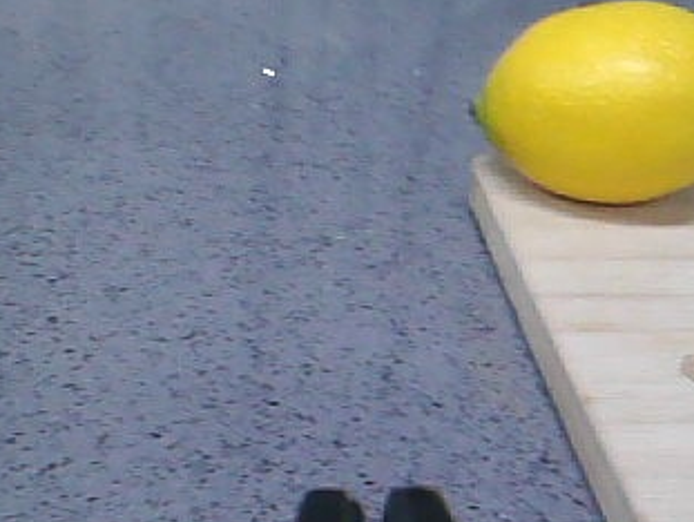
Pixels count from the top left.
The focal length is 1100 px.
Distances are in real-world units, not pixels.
How long would a straight line from the spot at pixel x=643, y=201 to the spot at pixel x=416, y=498 be? Use a full sentence.
Between the spot at pixel x=643, y=201 and the spot at pixel x=416, y=498, the distance is 0.290 m.
How long would a straight line from the spot at pixel x=362, y=494 to the spot at pixel x=364, y=224 be? Use a full sentence.
Between the spot at pixel x=362, y=494 and the spot at pixel x=364, y=224, the distance is 0.142 m.
How long would a straight line from the spot at pixel x=567, y=244 to the spot at pixel x=471, y=184 be? Use a full sentence.
Between the spot at pixel x=567, y=244 and the spot at pixel x=471, y=184, the distance is 0.063 m.
Please tell me whether the spot at pixel x=364, y=224 or the spot at pixel x=634, y=306 is farther from the camera. Use a full sentence.
Of the spot at pixel x=364, y=224 and the spot at pixel x=634, y=306, the more distant from the viewpoint is the spot at pixel x=364, y=224.
Is the separation between the spot at pixel x=362, y=494 and the camera under 0.1 m? Reply YES or NO.
NO
What depth does the camera see the spot at pixel x=416, y=498 at? Use a full sentence.
From where the picture was taken, the spot at pixel x=416, y=498 is about 0.112 m away.
Quick one: the spot at pixel x=567, y=244 or the spot at pixel x=471, y=184, which is farther out from the camera? Use a full sentence.
Of the two, the spot at pixel x=471, y=184 and the spot at pixel x=567, y=244, the farther is the spot at pixel x=471, y=184.
How far is the spot at pixel x=643, y=201 from me, looking through this camera? Use a full sentence.
The spot at pixel x=643, y=201 has a depth from the camera of 0.381 m.
